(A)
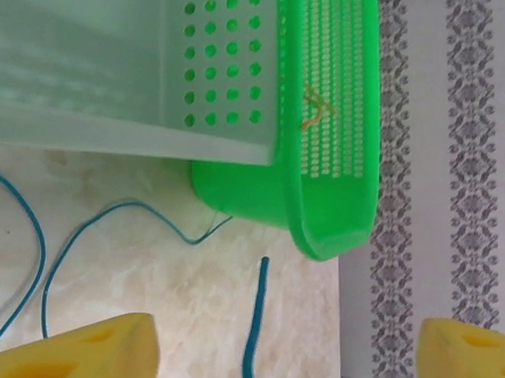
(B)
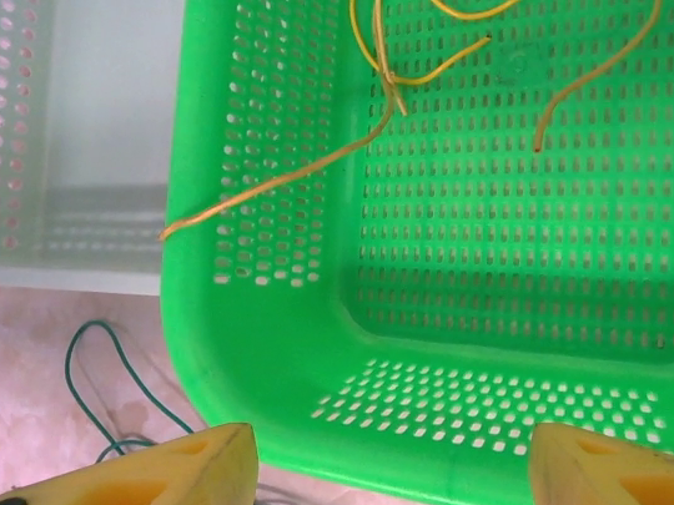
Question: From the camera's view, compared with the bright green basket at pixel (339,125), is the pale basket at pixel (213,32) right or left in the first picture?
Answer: Left

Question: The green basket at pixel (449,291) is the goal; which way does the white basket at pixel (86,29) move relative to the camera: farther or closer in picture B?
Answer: Closer

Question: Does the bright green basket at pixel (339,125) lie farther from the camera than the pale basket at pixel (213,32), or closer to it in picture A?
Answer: Farther

